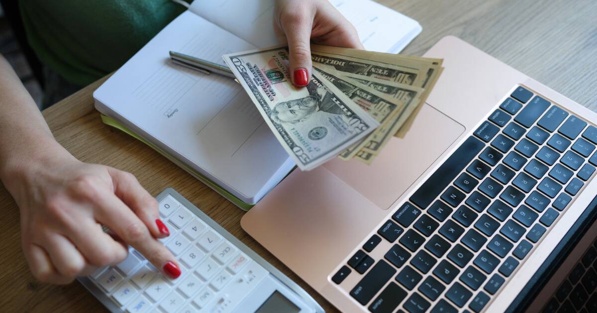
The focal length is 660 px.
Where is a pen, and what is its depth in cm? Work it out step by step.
Pixel: (200, 65)
Edge pixels: (170, 56), (235, 77)
Size in pixels = sqrt((235 - 170)**2 + (77 - 56)**2) = 68 px
Physical size ~ 7.9 cm
Depth = focal length * physical size / size in pixels = 660 * 7.9 / 68 = 76.7 cm
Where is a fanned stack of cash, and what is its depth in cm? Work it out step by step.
Pixel: (336, 98)
Edge pixels: (251, 98), (424, 100)
Size in pixels = sqrt((424 - 251)**2 + (100 - 98)**2) = 173 px
Physical size ~ 17.9 cm
Depth = focal length * physical size / size in pixels = 660 * 17.9 / 173 = 68.3 cm
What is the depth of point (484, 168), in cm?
68.9
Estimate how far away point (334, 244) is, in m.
0.644
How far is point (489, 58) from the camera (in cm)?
78.4
